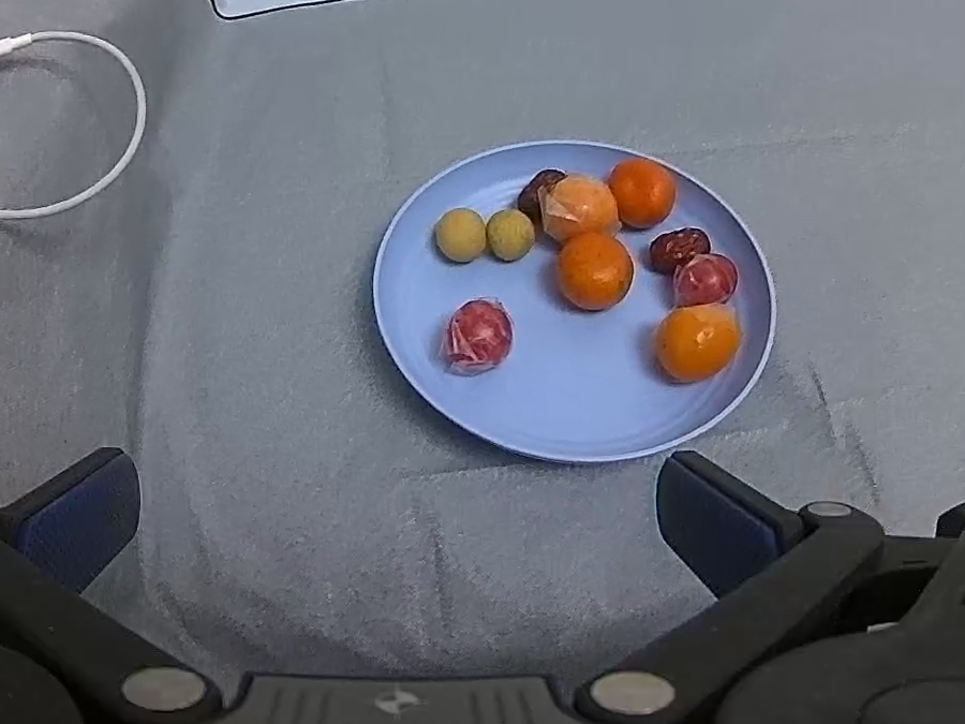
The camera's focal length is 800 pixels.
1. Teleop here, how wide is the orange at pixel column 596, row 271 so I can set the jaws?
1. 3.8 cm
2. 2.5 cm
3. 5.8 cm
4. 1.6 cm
1
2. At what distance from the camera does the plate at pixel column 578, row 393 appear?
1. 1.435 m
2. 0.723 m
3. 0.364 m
3
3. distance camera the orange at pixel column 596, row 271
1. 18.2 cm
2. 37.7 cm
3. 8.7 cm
2
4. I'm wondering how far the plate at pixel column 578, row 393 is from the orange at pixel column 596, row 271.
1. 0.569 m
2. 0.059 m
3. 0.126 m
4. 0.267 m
2
